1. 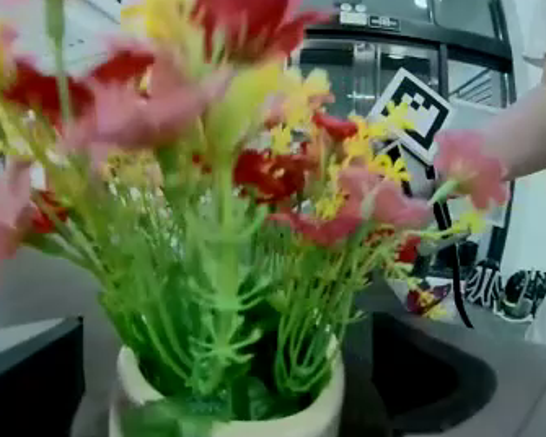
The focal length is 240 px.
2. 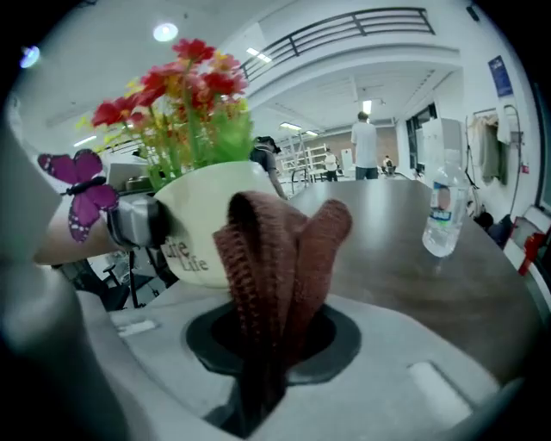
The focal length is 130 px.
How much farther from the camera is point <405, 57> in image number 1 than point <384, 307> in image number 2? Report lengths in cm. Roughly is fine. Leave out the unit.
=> 207
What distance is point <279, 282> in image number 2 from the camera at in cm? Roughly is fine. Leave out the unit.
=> 6
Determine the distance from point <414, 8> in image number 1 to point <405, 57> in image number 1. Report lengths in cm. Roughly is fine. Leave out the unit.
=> 72
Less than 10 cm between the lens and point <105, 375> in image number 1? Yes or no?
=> no
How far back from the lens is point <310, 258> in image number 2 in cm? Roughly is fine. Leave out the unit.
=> 7
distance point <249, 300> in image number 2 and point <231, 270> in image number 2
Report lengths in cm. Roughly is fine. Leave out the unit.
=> 2
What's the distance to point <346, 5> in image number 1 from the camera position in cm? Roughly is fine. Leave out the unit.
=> 207
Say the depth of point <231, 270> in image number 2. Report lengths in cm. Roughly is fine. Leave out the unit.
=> 6
